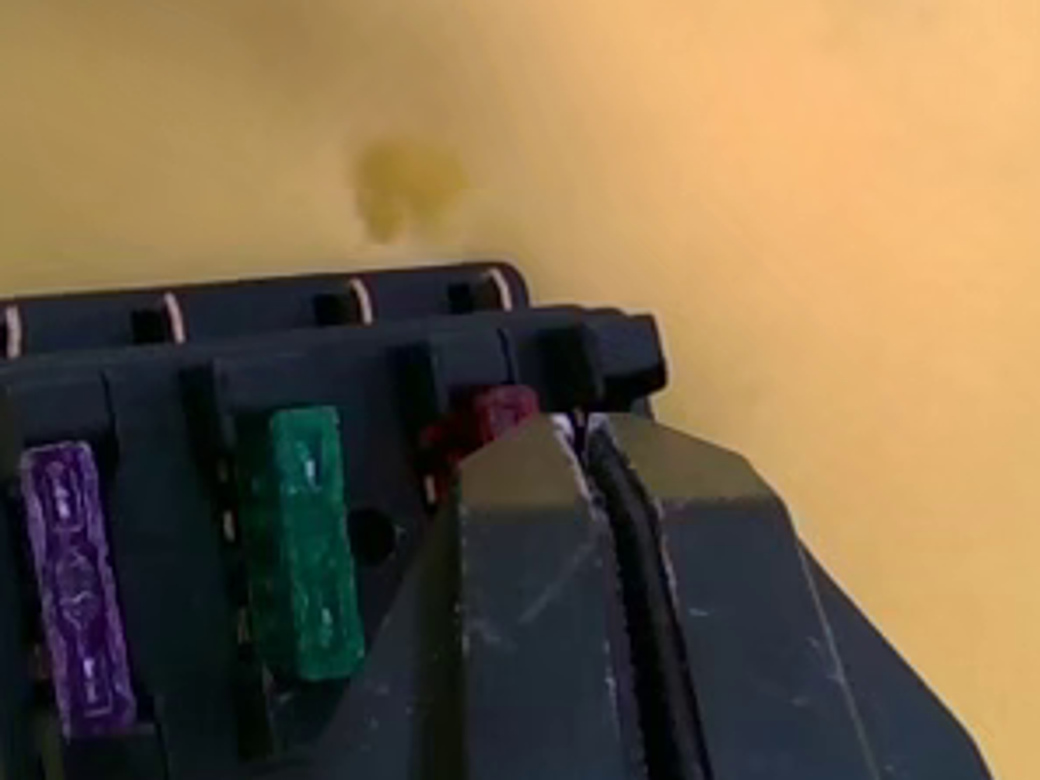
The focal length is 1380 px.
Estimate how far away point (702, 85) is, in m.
0.158
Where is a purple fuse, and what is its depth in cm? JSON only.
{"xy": [85, 638], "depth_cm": 10.9}
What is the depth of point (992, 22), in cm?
17.3
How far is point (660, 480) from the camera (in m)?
0.083
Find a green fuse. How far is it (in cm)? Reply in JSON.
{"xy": [302, 599], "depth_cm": 11.4}
